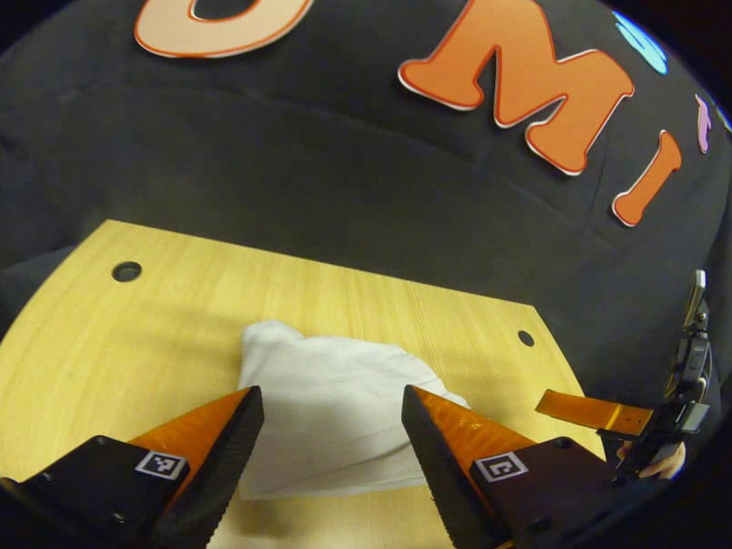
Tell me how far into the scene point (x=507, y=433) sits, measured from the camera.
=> 0.094 metres.
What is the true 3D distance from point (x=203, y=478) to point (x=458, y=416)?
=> 0.111 metres.
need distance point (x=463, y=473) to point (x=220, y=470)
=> 0.084 metres.
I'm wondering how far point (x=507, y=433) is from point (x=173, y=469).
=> 0.125 metres.
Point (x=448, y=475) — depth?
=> 0.076 metres.
